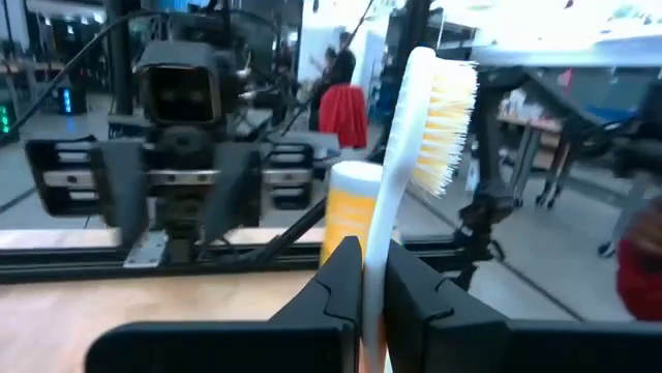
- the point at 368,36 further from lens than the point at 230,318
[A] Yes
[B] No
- [A]
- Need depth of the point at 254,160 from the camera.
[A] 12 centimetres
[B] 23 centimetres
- [B]
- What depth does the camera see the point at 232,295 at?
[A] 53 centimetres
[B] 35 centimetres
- [A]
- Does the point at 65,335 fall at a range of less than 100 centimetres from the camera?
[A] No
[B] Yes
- [B]
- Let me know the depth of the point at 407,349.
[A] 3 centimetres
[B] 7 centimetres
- [B]
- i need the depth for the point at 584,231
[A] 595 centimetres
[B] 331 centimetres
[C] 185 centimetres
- [B]
